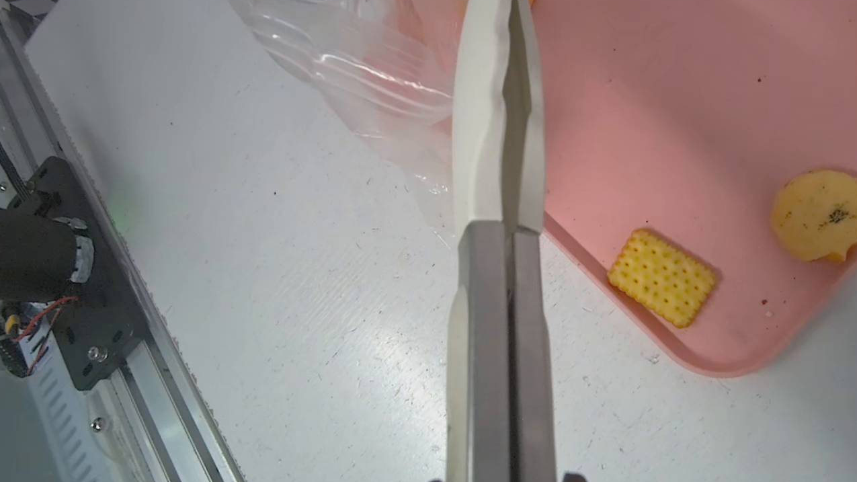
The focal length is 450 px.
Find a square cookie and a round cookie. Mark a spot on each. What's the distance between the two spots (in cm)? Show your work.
Square cookie: pixel (661, 277), depth ≈ 23.3 cm
Round cookie: pixel (823, 211), depth ≈ 21.7 cm
Gap across the image ≈ 7.7 cm
Depth gap = 23.3 − 21.7 = 1.6 cm
Distance = √(gap across the image² + depth gap²) = √(7.7² + 1.6²) = 7.9 cm
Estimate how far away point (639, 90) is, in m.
0.26
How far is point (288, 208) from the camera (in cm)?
32.1
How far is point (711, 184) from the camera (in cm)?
24.2
